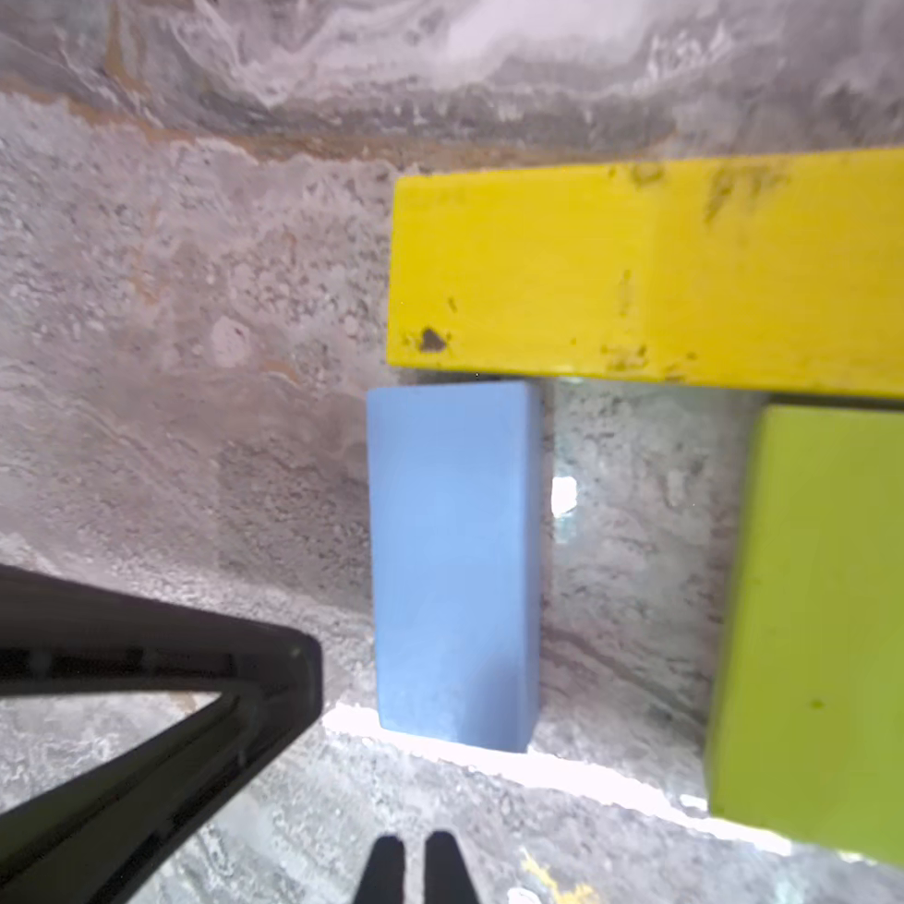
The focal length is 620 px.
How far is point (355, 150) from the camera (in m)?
0.118
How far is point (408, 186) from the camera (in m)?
0.102
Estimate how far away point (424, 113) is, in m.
0.112
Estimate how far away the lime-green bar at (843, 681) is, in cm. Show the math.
Actual size: about 5.9 cm
Opposite edges: (809, 841), (901, 413)
Size in the image = sqrt((901 - 809)^2 + (841 - 413)^2) = 438 px
Depth = focal length * actual size / size in the image = 620 * 5.9 / 438 = 8.4 cm
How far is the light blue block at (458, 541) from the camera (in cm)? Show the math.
Actual size: about 5.9 cm
Opposite edges: (454, 384), (464, 742)
Size in the image = sqrt((464 - 454)^2 + (742 - 384)^2) = 358 px
Depth = focal length * actual size / size in the image = 620 * 5.9 / 358 = 10.2 cm
